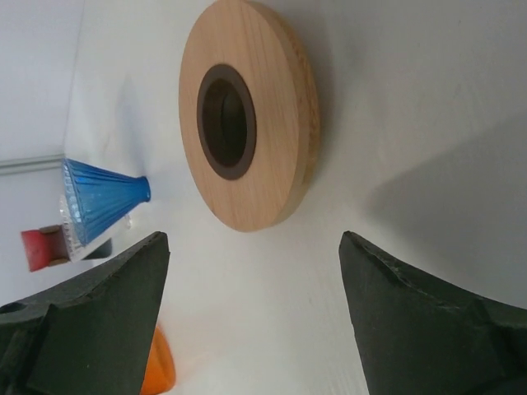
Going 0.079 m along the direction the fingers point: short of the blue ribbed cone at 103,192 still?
Yes

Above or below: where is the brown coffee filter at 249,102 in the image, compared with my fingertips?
Above

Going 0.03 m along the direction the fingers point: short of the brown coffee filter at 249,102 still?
Yes

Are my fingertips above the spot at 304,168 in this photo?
No

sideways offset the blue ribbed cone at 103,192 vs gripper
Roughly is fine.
Left by 16 cm

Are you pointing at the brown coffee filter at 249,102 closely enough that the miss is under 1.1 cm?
No

